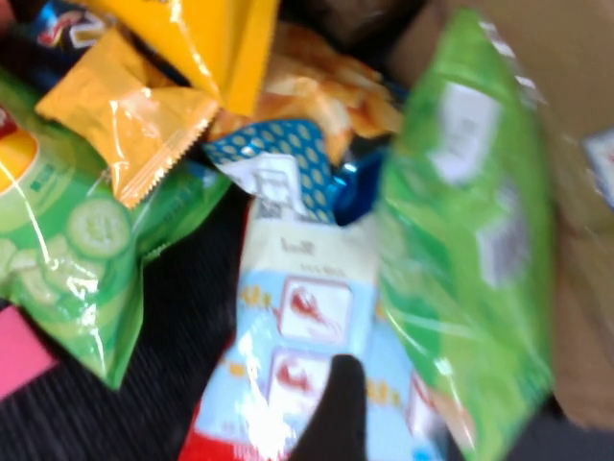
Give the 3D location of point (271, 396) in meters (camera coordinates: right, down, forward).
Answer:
(-0.017, 0.077, 0.295)

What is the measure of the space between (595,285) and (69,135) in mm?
274

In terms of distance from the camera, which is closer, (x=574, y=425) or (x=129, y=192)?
(x=129, y=192)

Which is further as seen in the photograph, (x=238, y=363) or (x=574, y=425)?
(x=574, y=425)

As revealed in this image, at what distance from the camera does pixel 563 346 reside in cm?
34.5

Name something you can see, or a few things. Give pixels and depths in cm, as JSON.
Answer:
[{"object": "green bag", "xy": [461, 240], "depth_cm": 24.7}]

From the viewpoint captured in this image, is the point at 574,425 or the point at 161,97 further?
the point at 574,425

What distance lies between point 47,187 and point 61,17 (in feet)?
0.331

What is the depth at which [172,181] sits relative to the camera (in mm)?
305

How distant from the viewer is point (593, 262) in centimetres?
28.8

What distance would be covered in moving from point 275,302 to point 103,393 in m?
0.104

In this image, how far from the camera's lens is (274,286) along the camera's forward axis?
1.006ft

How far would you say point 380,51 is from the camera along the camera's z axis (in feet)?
1.223

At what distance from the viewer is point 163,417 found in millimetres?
319

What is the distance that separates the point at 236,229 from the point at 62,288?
0.102 metres

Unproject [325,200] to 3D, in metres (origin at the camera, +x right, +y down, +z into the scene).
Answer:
(0.010, -0.022, 0.293)

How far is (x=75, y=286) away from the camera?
0.926ft

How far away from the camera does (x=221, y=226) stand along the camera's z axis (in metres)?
0.342
